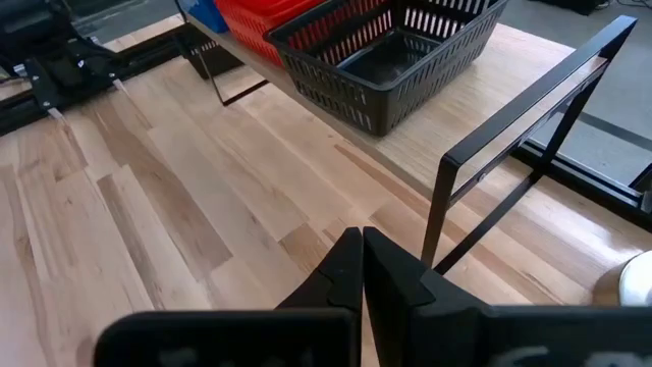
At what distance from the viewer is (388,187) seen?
389 mm

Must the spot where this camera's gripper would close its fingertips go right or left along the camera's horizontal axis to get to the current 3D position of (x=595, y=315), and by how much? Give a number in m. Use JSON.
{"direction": "right", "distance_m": 0.017}

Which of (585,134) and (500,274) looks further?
(585,134)

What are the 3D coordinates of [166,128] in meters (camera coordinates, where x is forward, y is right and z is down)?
(0.508, -0.255, -0.087)

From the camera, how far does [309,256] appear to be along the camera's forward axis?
344mm

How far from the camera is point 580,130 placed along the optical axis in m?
1.493

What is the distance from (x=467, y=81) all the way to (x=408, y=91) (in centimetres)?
8.2

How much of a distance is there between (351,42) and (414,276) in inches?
9.93

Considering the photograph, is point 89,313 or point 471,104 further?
point 89,313

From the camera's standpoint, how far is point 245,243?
363 millimetres

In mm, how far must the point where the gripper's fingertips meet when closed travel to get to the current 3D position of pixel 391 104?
118

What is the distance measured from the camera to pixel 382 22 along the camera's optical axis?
0.290 metres

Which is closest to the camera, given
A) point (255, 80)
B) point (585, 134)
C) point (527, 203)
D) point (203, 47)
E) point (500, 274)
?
point (500, 274)

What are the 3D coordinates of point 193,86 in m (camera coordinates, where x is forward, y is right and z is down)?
(0.574, -0.242, -0.173)

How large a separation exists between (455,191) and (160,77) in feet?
1.976

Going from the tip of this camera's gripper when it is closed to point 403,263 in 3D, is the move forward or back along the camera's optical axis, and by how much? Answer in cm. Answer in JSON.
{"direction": "back", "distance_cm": 3.1}

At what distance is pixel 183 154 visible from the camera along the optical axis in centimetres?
46.6

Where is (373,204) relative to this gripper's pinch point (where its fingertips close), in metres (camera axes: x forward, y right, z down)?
(0.267, 0.036, 0.003)

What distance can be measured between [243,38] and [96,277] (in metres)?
0.299

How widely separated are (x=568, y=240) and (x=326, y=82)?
28.7 centimetres

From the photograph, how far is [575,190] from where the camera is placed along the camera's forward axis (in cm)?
35.9

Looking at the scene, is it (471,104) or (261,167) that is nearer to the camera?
(471,104)

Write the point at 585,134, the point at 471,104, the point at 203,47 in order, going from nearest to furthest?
the point at 471,104, the point at 203,47, the point at 585,134

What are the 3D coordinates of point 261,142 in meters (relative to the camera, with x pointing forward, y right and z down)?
(0.463, -0.099, -0.061)

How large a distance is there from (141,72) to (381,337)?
2.325ft

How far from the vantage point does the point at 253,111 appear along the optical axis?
50.9 centimetres

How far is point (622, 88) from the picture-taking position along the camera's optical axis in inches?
64.31
